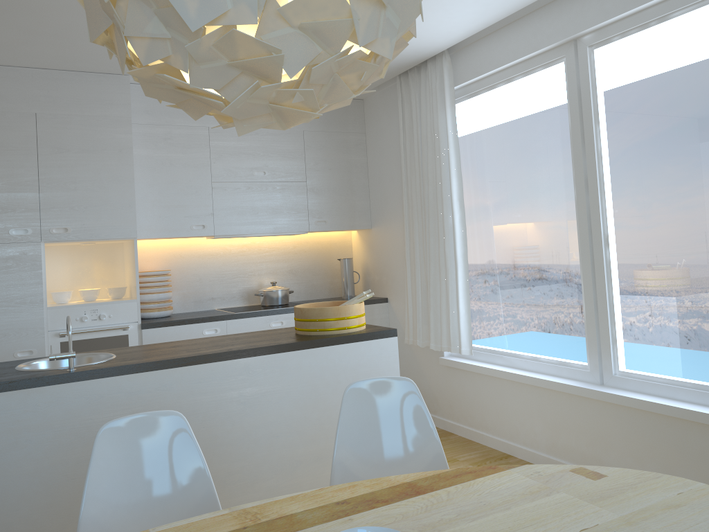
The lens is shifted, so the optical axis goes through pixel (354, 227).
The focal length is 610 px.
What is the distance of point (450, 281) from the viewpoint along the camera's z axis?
426 centimetres

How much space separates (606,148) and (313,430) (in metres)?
2.12

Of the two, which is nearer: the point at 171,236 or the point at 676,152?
the point at 676,152

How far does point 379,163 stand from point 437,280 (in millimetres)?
1322

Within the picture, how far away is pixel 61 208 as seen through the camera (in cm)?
408

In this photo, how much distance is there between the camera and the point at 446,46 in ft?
13.6

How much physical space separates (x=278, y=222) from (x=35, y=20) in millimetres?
2295

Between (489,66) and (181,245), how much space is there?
2781 mm

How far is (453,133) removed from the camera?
427cm

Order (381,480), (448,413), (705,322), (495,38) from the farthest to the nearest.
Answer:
(448,413) → (495,38) → (705,322) → (381,480)

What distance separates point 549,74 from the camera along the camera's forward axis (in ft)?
12.0

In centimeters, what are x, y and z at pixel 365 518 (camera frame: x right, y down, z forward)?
(3, 69, 145)

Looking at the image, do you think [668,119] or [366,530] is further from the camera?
[668,119]

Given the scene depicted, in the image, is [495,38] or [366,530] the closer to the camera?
[366,530]

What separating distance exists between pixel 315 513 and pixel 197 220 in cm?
347

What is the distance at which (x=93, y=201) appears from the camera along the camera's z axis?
4.17 metres

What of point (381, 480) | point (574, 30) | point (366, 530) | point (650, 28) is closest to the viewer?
point (366, 530)

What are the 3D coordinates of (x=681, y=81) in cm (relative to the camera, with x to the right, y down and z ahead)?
(156, -69, 291)

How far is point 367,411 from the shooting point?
217 centimetres

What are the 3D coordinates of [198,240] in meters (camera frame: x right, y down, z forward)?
(-1.29, 0.11, 5.07)

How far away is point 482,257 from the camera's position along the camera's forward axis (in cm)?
424

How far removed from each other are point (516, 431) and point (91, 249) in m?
3.33

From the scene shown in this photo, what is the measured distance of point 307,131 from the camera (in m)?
5.18
